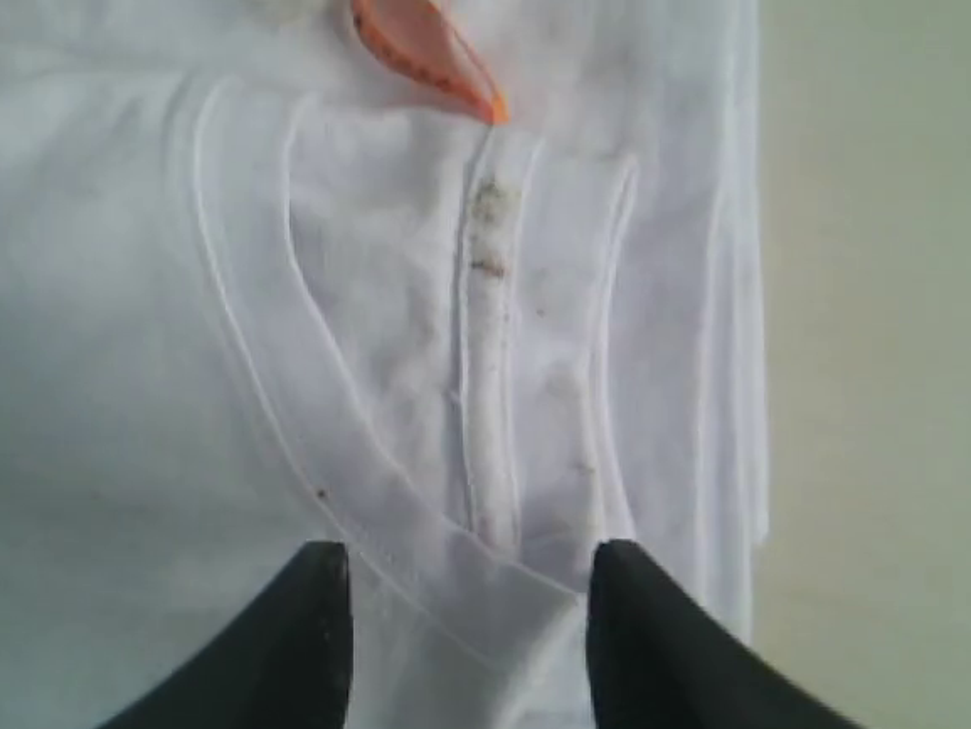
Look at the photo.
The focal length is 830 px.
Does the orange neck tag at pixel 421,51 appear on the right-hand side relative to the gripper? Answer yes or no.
no

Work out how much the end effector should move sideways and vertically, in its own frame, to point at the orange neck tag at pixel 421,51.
The alignment correction needed for the orange neck tag at pixel 421,51 in the tool frame is 1.0 centimeters to the left and 7.6 centimeters up.

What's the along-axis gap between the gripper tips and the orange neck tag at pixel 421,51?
Estimated 10.2 centimeters.

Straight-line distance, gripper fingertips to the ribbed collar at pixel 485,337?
About 7.3 centimeters from the ribbed collar at pixel 485,337.

